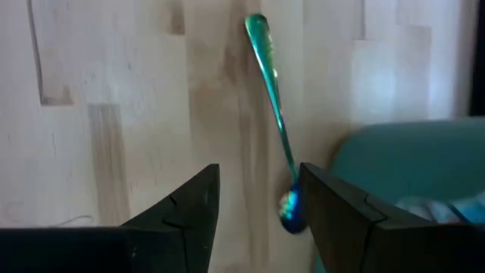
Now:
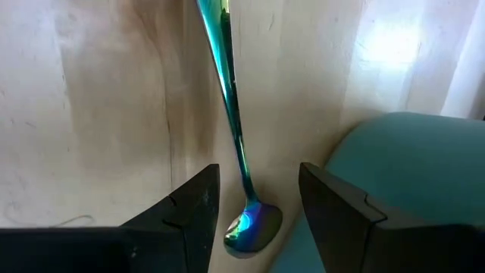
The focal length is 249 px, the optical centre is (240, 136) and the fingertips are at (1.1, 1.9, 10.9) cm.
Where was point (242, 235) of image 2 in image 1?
[291, 213]
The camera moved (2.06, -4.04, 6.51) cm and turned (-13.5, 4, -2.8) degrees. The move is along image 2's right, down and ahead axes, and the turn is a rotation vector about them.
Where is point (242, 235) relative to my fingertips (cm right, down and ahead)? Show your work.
In image 1: (291, 213)
Lens distortion: small
With the camera's turn undone = (291, 213) rotated by (13.5, -4, 2.8) degrees = (269, 153)
Shift in y = 153 - 235 = -82 px
Pixels from centre = 153 - 136 = 17 px
Depth = (focal length × move down - pixels from centre × move ahead) / shift = (249 × (-4.04) - 17 × 6.51) / (-82) = (-1005.96 - 110.67) / (-82) = -1116.63 / (-82) = 13.6 cm
Right of the camera = (x - centre x) × depth / focal length = (242 - 240) × 13.6 / 249 = 0.1 cm
Down from the camera = (y - centre y) × depth / focal length = (235 - 136) × 13.6 / 249 = 5.4 cm
From the fingertips = (right, down, depth) - fingertips = (0.1, 5.4, 13.6) - (1.1, 1.9, 10.9) = (-1.0, 3.5, 2.7) cm
Would closing now pinch that exact spot? no
